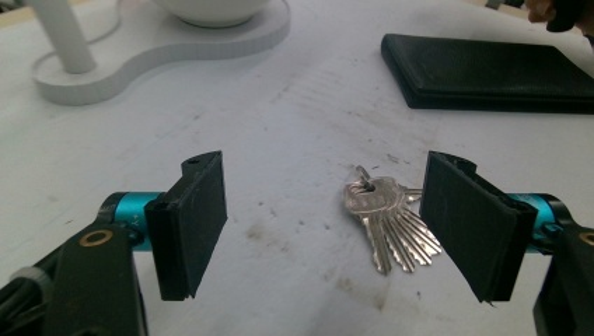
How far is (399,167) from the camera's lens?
20.3 centimetres

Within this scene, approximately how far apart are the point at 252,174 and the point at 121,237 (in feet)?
0.394

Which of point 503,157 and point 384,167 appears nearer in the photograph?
point 384,167

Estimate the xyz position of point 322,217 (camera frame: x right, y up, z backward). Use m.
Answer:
(0.014, -0.028, -0.170)

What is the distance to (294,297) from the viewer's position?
140 millimetres

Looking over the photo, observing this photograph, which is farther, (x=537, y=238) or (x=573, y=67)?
(x=573, y=67)

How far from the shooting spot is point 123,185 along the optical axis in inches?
6.66

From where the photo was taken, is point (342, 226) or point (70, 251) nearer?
point (70, 251)

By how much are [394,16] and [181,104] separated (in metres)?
0.294

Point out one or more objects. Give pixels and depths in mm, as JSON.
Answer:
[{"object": "black wallet", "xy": [491, 69], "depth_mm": 271}]

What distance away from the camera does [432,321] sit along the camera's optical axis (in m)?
0.139

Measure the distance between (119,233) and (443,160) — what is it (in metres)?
0.093

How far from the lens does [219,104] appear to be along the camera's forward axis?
225 mm

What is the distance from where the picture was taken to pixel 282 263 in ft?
0.491

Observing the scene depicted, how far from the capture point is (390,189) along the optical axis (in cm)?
18.8

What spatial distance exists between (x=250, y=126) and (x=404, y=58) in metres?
0.153

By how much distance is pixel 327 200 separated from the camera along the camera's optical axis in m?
0.178

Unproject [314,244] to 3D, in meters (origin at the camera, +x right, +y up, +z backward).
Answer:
(0.009, -0.040, -0.159)
